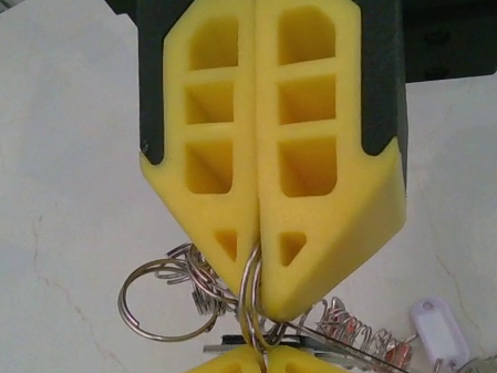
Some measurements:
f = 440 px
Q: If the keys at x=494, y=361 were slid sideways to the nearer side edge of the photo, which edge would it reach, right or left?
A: right
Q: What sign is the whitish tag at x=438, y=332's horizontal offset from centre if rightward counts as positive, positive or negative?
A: positive
